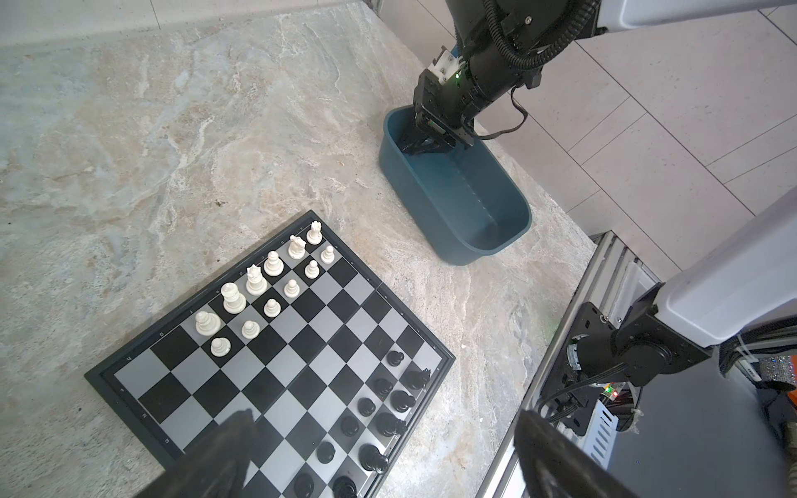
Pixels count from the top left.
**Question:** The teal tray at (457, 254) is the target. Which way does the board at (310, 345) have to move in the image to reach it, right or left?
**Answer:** right

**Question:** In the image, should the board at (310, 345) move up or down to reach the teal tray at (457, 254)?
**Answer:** up

